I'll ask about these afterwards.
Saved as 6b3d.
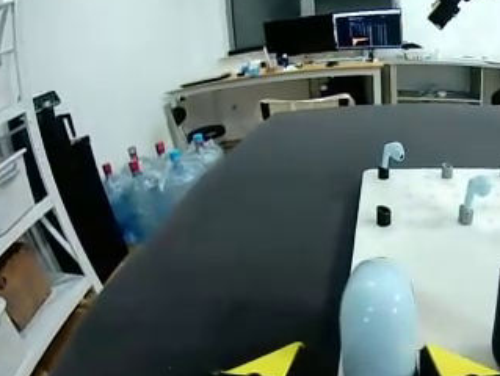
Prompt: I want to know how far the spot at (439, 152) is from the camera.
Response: 33.5 cm

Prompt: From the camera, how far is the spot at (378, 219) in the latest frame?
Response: 21.6 cm

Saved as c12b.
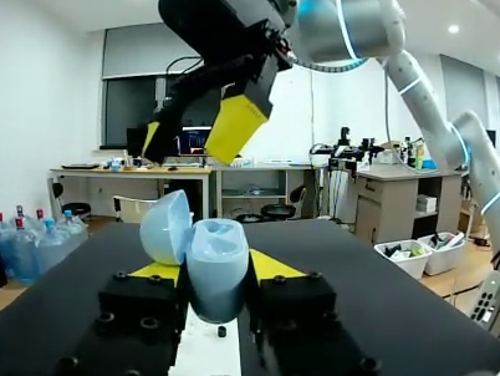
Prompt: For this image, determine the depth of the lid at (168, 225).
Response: 9.6 cm

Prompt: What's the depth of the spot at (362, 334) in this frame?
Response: 28.3 cm

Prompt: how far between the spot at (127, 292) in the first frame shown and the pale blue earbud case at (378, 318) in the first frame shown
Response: 20.1 cm

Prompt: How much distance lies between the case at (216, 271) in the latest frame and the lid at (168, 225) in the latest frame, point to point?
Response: 2.6 cm

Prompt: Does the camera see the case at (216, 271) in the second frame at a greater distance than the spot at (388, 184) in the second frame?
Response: no

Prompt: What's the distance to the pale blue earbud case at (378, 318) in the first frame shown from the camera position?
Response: 8.1 cm

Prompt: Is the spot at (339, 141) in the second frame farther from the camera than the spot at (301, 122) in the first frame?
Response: yes

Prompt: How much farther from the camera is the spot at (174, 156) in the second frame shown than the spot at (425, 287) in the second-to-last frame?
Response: 260.6 cm

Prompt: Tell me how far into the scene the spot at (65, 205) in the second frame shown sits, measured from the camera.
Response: 201.5 cm

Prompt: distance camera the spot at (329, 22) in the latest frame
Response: 27.4 cm

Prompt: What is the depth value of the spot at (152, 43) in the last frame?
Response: 269.3 cm

